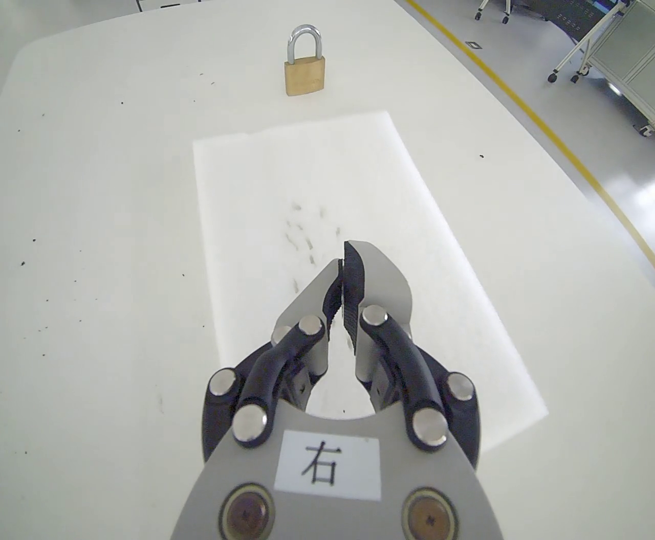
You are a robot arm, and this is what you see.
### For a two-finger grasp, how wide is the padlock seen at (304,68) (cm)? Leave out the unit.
4.1

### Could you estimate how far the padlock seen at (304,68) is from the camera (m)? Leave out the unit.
0.256

